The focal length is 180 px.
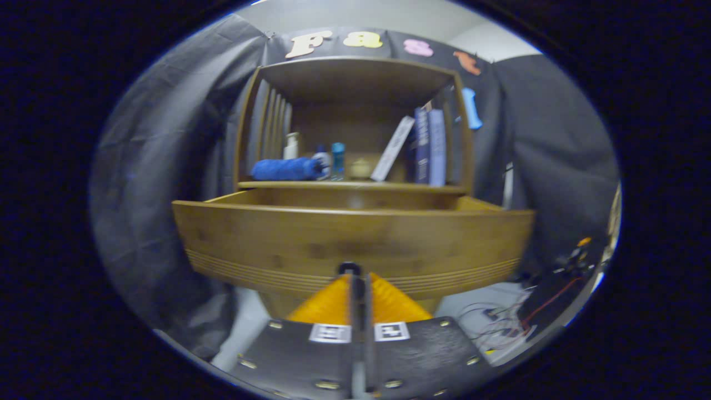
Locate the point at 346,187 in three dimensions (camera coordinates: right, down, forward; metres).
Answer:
(-0.026, -0.046, 0.367)

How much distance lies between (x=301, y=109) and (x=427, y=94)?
507 mm

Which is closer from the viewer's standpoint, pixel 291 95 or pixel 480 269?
pixel 480 269

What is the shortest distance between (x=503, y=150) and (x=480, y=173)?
0.263 m

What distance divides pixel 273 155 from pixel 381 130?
0.431 metres

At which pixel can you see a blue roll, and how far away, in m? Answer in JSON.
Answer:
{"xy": [286, 169], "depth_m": 0.401}

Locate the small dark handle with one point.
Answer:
[351, 267]

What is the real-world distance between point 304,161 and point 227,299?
759 mm

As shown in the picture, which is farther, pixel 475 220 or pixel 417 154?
pixel 417 154

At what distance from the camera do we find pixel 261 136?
0.428 m

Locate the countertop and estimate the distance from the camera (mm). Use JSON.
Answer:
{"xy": [344, 185], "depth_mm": 366}

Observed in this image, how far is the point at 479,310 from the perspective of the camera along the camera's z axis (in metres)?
0.600

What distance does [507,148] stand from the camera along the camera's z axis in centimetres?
75.2

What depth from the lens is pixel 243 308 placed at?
0.541 m

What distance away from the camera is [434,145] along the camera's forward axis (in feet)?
1.458

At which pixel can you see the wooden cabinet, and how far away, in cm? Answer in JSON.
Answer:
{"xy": [355, 83], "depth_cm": 46.1}

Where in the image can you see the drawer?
[355, 238]

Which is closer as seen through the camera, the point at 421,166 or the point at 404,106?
the point at 421,166

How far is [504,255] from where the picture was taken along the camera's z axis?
0.192 meters

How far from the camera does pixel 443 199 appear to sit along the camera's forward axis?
406mm

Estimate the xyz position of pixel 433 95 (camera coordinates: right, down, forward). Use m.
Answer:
(0.261, -0.451, 0.486)

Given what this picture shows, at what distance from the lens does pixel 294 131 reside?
659 millimetres
